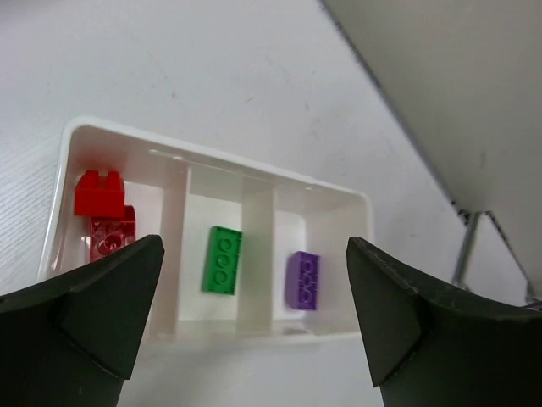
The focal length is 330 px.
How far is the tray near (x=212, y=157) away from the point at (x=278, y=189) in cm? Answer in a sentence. The direct distance between the tray near (x=212, y=157) and the point at (x=278, y=189) works out to 9.0 cm.
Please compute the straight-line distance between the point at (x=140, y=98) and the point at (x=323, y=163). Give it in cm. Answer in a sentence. As the crow flies, the point at (x=140, y=98) to the point at (x=323, y=163) is 25.0 cm.
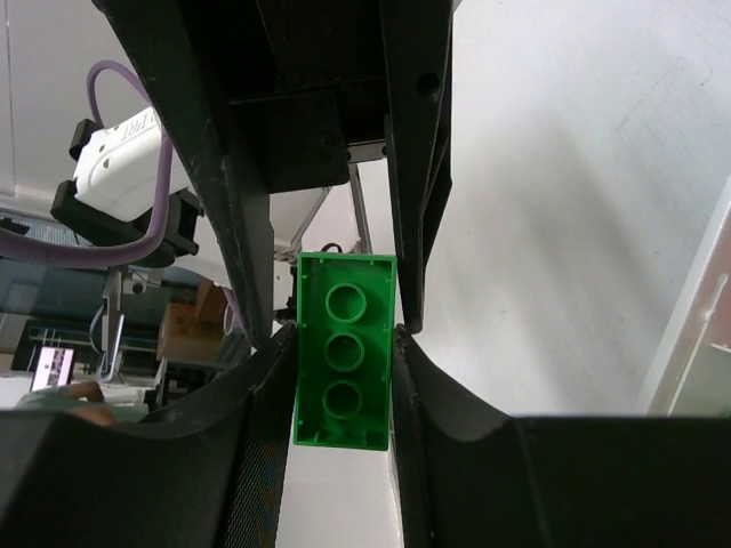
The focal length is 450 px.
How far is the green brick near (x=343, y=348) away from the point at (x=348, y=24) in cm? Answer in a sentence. The direct distance between the green brick near (x=343, y=348) and the point at (x=348, y=24) works out to 10.7 cm.
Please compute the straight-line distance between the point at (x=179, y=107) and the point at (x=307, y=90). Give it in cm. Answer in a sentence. As the crow flies, the point at (x=179, y=107) to the point at (x=307, y=90) is 4.8 cm.
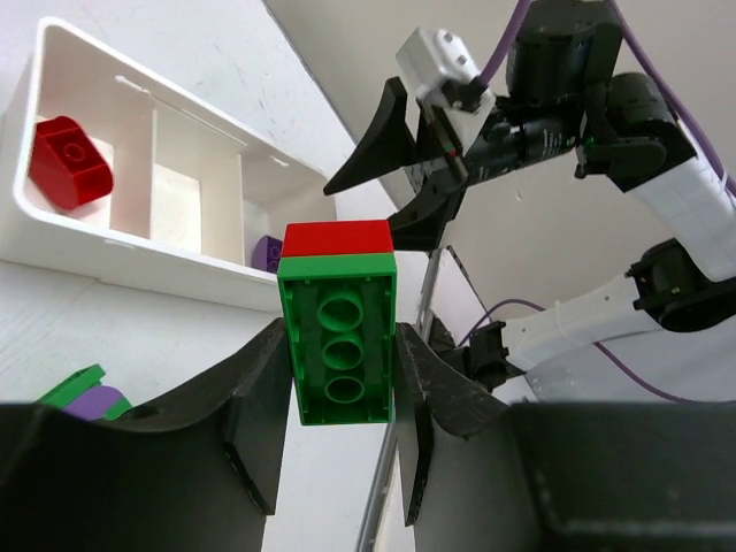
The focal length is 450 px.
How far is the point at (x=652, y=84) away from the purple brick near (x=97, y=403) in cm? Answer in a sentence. The direct distance between the point at (x=652, y=84) and the purple brick near (x=97, y=403) works out to 47.4 cm.
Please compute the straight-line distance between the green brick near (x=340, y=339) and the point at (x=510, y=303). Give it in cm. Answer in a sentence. As the crow flies, the green brick near (x=340, y=339) to the point at (x=510, y=303) is 94.6 cm.
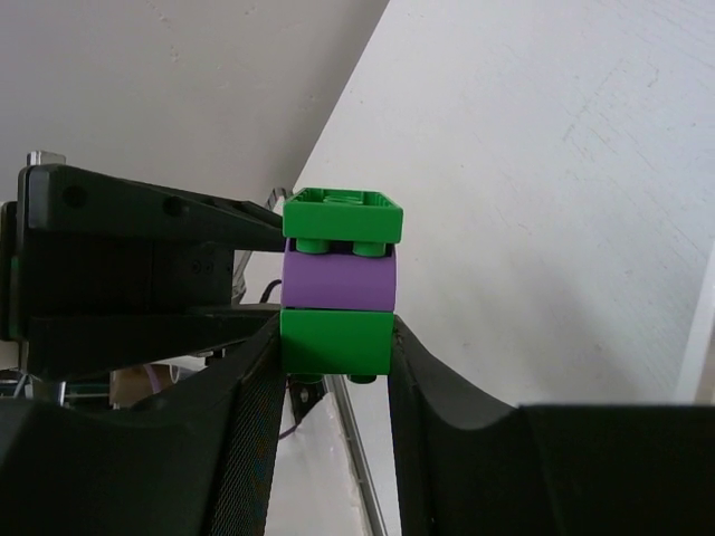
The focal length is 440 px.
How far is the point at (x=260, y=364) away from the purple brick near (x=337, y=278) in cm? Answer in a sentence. The direct distance between the point at (x=260, y=364) and the purple brick near (x=337, y=278) works out to 3.3 cm.
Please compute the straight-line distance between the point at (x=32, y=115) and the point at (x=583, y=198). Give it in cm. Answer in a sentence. As the crow flies, the point at (x=32, y=115) to the point at (x=583, y=198) is 71.8 cm.
